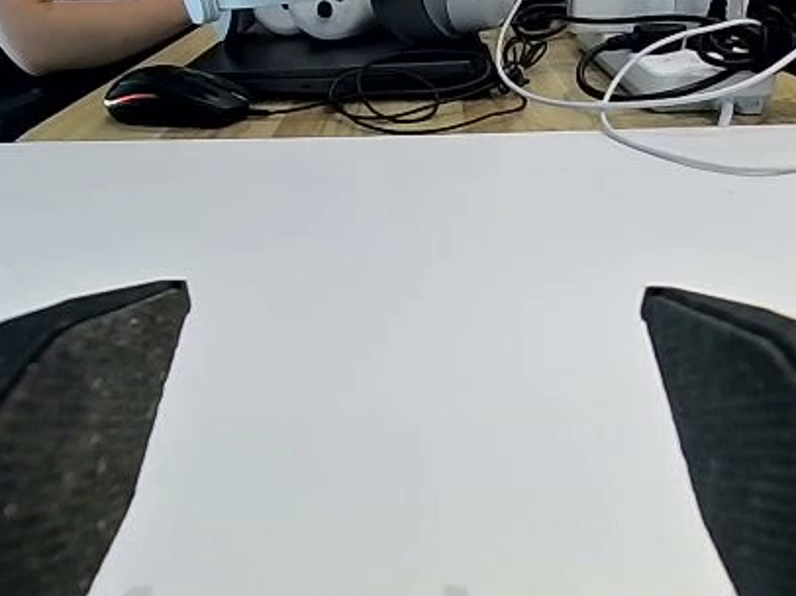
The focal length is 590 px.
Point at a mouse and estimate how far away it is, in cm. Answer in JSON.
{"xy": [155, 97], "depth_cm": 47.1}
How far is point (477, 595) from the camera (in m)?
0.150
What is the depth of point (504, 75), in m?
0.482
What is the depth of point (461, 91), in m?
0.491
